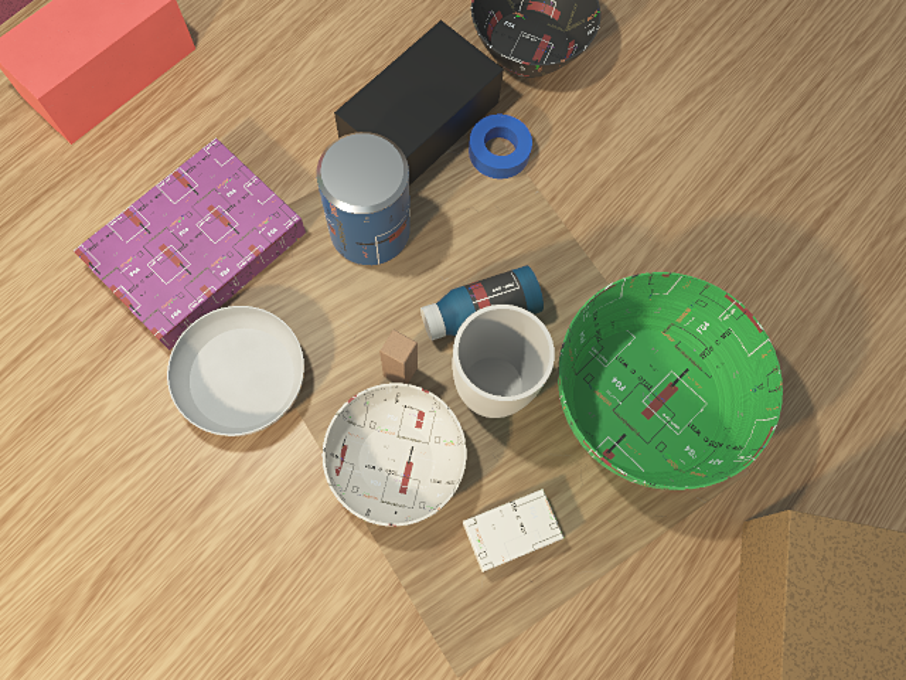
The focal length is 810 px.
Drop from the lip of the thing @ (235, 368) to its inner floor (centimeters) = 2.5
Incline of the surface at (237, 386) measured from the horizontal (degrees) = 0
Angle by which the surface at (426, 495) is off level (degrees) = 36
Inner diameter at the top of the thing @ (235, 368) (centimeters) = 11.0
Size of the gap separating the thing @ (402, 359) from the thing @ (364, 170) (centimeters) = 8.7
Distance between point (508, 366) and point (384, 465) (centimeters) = 13.8
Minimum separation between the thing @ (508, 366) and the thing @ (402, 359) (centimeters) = 3.0
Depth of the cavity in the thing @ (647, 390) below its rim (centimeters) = 7.3
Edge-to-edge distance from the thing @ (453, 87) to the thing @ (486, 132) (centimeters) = 0.7
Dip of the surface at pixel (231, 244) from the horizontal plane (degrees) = 0
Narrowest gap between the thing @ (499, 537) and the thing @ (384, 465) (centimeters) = 2.2
